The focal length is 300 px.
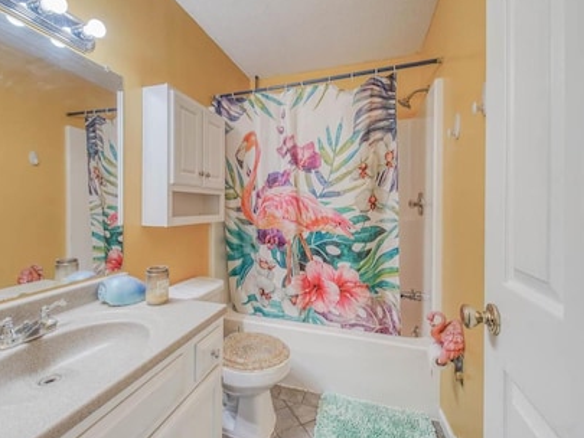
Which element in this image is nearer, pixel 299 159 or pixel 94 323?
pixel 94 323

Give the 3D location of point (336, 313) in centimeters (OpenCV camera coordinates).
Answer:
(26, 59, 186)

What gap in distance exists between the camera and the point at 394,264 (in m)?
1.78

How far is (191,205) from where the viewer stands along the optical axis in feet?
5.84

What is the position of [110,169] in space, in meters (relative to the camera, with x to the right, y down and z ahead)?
(-0.81, -0.22, 1.27)

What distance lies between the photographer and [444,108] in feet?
5.26

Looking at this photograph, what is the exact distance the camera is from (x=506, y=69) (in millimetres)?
679

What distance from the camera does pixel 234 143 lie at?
2021 millimetres

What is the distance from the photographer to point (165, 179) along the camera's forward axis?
4.57 ft

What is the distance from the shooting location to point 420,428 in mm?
1569

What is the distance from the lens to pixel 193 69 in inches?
71.8

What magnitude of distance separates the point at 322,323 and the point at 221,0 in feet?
6.42

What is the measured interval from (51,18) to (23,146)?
1.55 feet

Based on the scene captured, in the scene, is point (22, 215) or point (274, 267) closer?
point (22, 215)

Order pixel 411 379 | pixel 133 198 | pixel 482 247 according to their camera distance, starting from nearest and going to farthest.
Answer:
1. pixel 482 247
2. pixel 133 198
3. pixel 411 379

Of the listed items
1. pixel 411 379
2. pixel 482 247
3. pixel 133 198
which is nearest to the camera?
pixel 482 247

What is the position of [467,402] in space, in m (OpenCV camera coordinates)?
(0.69, 0.74, 1.25)

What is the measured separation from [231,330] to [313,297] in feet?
1.96

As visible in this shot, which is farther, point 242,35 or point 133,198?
point 242,35

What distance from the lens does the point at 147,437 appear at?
0.77 m

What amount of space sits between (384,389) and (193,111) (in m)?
1.88

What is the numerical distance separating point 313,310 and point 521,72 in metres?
1.57

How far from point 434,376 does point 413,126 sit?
159 cm
